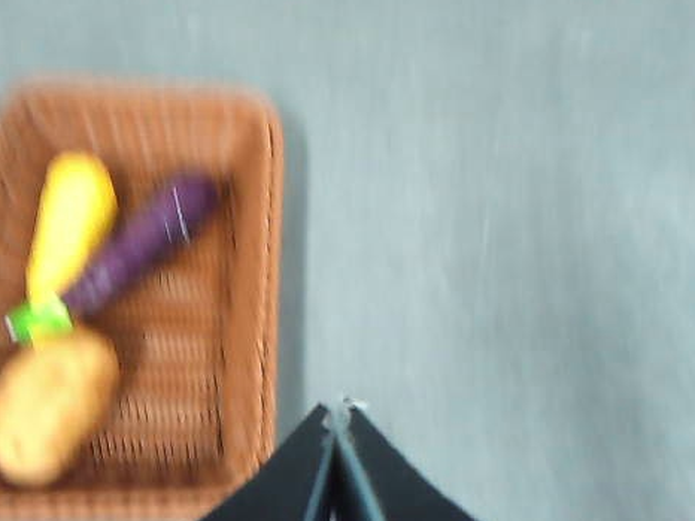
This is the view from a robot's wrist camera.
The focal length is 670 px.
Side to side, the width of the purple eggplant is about 3cm.
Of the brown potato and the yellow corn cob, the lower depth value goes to the brown potato.
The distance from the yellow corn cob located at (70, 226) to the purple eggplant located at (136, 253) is 5cm.
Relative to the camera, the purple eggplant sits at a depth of 44cm.
